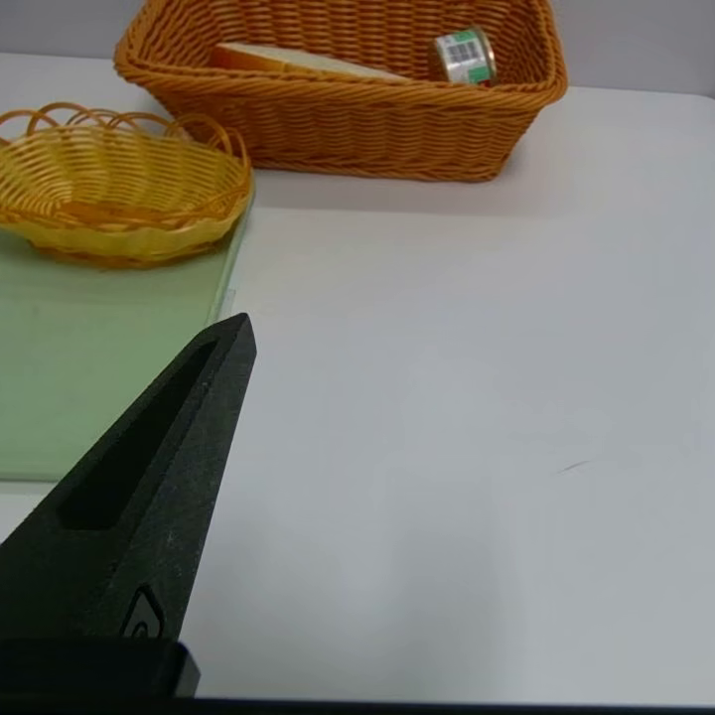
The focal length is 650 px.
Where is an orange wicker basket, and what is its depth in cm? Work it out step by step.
Location: (333, 125)
Opposite edges: (149, 90), (564, 90)
Size in the image = 564 − 149 = 415 px
Physical size ≈ 26.1 cm
Distance = focal length × physical size / size in the image = 650 × 26.1 / 415 = 40.9 cm
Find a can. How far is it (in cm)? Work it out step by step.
Location: (461, 53)
Opposite edges: (432, 66), (493, 53)
Size in the image = √((493 − 432)² + (66 − 53)²) = 62 px
Physical size ≈ 4.6 cm
Distance = focal length × physical size / size in the image = 650 × 4.6 / 62 = 48.2 cm
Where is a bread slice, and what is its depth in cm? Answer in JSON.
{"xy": [244, 53], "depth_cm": 44.9}
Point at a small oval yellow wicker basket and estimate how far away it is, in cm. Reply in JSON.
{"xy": [99, 180], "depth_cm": 42.6}
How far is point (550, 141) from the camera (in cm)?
53.2
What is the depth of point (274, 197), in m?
0.460
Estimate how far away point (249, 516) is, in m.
0.302
